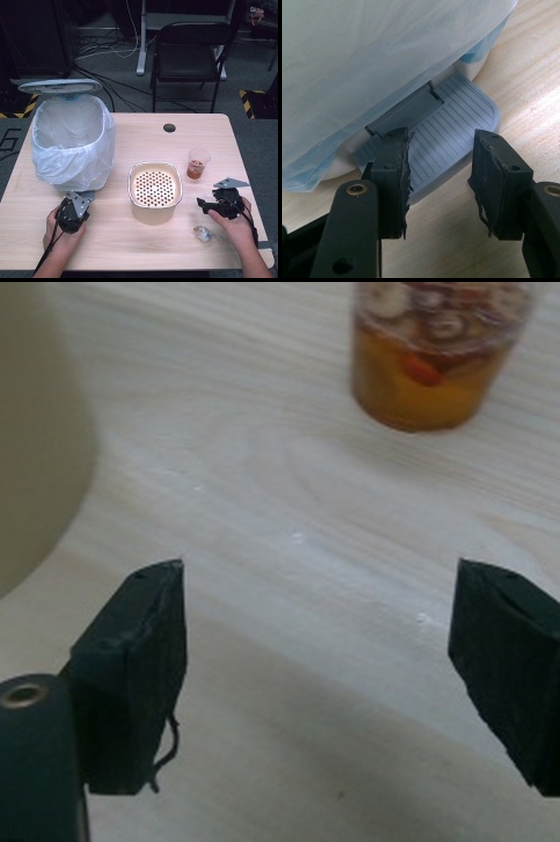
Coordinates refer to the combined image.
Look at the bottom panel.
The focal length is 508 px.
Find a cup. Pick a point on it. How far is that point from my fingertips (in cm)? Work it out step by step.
Where the fingertips would meet: at (314, 600), depth ≈ 11.2 cm
Cup: at (435, 352), depth ≈ 14.6 cm
Forward = object depth − fingertip depth = 14.6 − 11.2 = 3.4 cm
Right of the fingertips ≈ 3.8 cm
Down from the fingertips ≈ -6.9 cm
Distance = √(forward² + right² + down²) = √(3.4² + 3.8² + (-6.9)²) = 8.6 cm
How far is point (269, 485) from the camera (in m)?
0.169
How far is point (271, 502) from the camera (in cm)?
16.7
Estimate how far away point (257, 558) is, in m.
0.157
